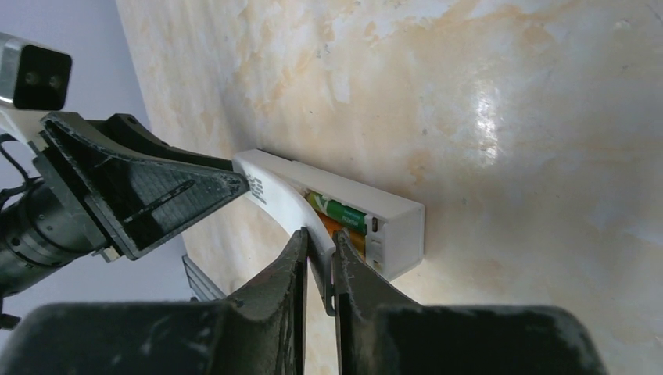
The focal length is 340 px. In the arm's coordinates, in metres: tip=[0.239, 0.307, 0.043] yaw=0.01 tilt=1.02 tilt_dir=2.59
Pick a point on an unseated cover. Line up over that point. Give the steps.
Unseated cover: at (269, 196)
Where the gripper would land: (375, 216)
Gap right in the picture ≈ -0.053 m
Gap up in the picture ≈ 0.000 m
Picture right, in the arm's axes = (cos(yaw), sin(yaw)) = (cos(0.01), sin(0.01)) = (1.000, 0.010)
Picture up, in the arm's axes = (-sin(yaw), cos(yaw)) = (-0.010, 1.000)
Move = gap right × picture right + gap up × picture up = -0.053 × (1.000, 0.010) + 0.000 × (-0.010, 1.000) = (-0.053, -0.001) m
Goal = tip + move = (0.239, 0.307) + (-0.053, -0.001) = (0.186, 0.306) m
Length of the move = √((-0.053)² + (-0.001)²) = 0.053 m
Already lined up (within 0.02 m)? 0.053 ≥ 0.02, so no
